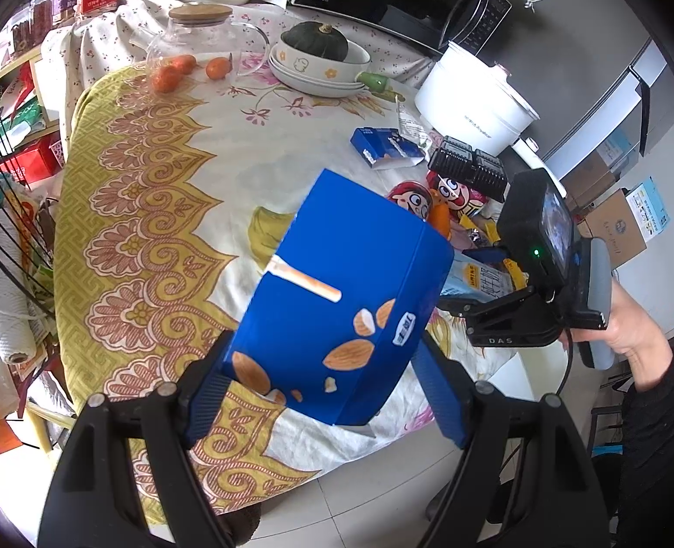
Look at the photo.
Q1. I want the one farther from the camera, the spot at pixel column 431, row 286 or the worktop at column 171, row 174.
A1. The farther one is the worktop at column 171, row 174.

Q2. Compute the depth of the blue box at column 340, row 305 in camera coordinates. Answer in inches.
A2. I'd estimate 3.6 inches.

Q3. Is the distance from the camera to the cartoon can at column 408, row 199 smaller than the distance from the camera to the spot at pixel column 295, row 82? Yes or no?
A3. yes

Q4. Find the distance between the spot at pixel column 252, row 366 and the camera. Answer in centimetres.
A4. 8.7 centimetres, roughly.

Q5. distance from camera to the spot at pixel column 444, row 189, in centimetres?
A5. It's about 31.7 centimetres away.

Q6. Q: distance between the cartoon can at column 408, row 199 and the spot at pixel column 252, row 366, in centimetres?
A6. That's roughly 20.9 centimetres.

